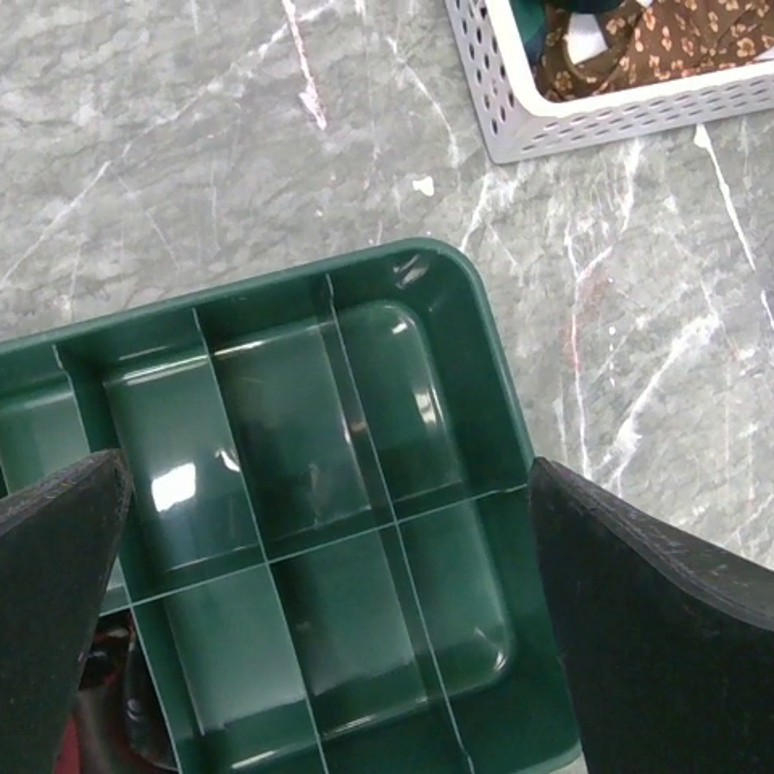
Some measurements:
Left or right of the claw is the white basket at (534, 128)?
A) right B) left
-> A
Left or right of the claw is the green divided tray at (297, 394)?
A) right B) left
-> B
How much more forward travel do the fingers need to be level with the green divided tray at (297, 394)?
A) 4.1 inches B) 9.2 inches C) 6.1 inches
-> C
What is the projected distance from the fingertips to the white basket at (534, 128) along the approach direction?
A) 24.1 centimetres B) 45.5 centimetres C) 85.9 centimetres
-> A
